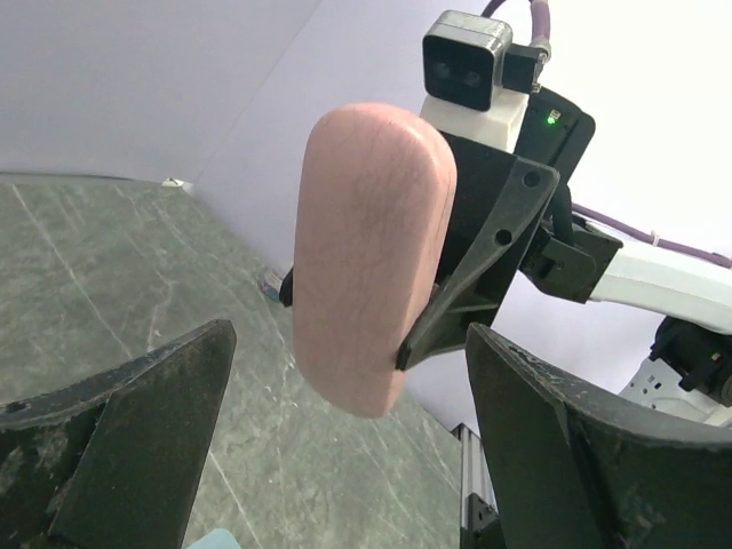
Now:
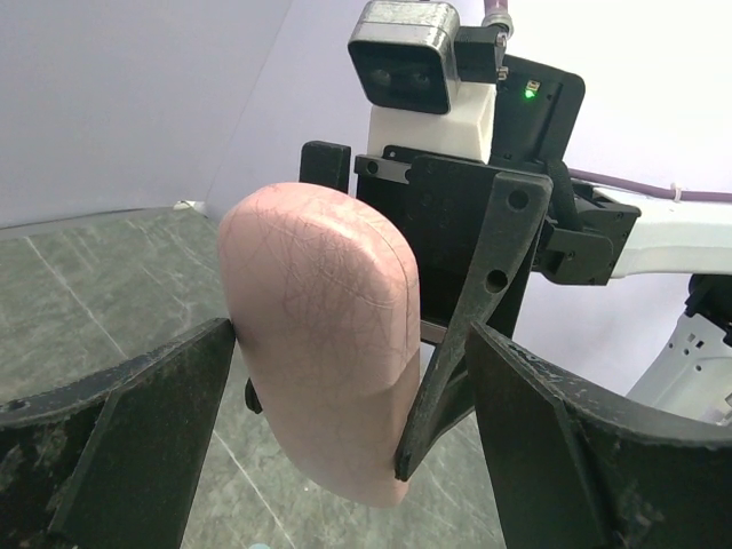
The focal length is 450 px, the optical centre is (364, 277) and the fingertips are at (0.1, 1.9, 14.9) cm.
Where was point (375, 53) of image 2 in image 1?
[443, 48]
